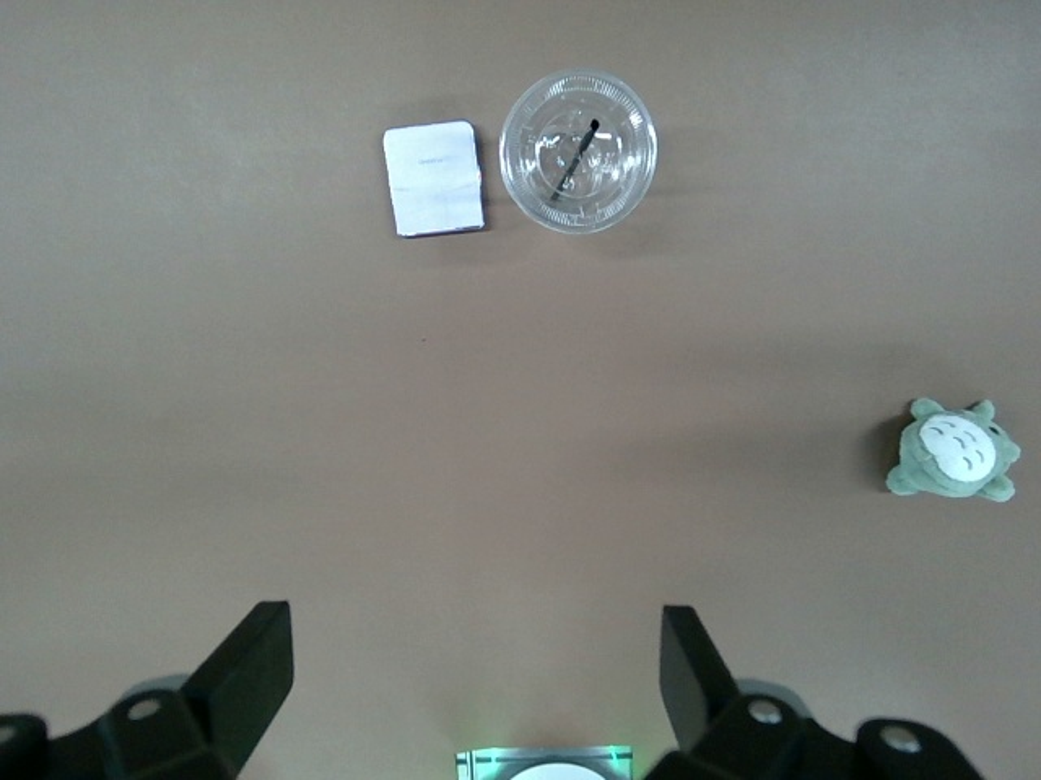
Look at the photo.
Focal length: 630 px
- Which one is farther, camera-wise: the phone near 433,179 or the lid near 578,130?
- the phone
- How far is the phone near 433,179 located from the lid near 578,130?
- around 166 mm
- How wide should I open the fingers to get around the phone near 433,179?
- around 76 mm
